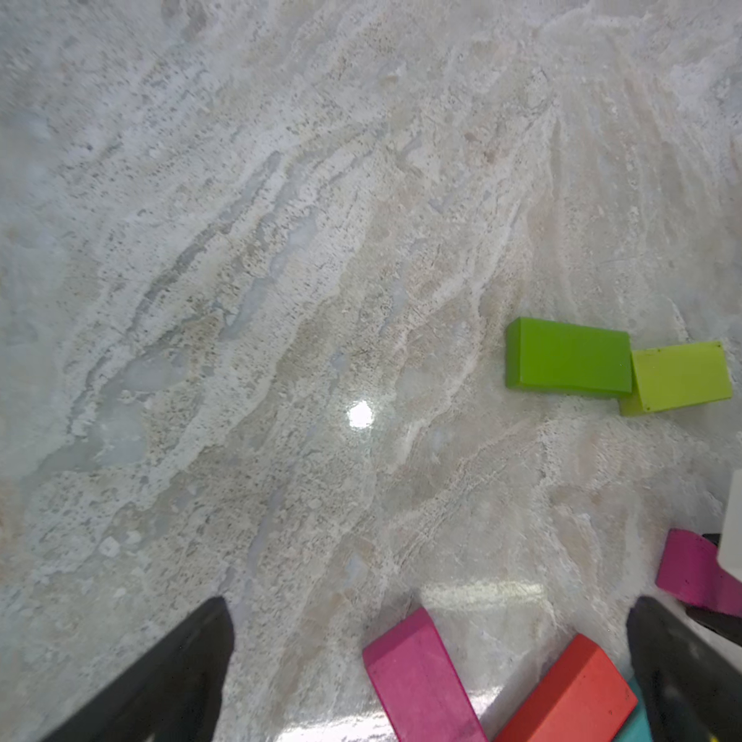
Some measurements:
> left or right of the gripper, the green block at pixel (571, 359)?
Right.
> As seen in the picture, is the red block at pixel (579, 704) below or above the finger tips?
Below.
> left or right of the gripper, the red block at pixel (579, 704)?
Right.
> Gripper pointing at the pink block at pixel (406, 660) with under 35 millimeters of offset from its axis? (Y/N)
N.
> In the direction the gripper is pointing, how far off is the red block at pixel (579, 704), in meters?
0.034 meters.
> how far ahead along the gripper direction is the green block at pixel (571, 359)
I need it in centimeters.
11.3 centimeters.
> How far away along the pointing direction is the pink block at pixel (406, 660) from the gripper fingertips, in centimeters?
3.2 centimeters.
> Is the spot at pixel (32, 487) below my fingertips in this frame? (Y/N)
N.
